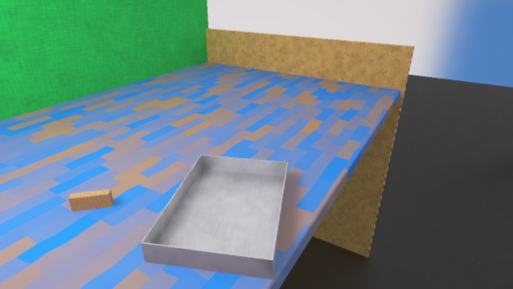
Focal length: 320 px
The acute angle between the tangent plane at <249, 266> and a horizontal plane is 90 degrees.
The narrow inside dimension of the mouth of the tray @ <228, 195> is 0.155 metres.
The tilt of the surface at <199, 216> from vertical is 90 degrees.
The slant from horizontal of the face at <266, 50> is 90 degrees.
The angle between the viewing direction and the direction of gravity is 64 degrees.
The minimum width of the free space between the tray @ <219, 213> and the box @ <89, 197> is 0.100 metres.
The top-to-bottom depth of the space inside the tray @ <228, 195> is 0.029 metres.
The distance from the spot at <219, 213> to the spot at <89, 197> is 0.195 metres.
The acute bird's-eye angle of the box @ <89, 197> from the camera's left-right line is 13 degrees.
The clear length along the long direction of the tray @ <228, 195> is 0.223 metres.
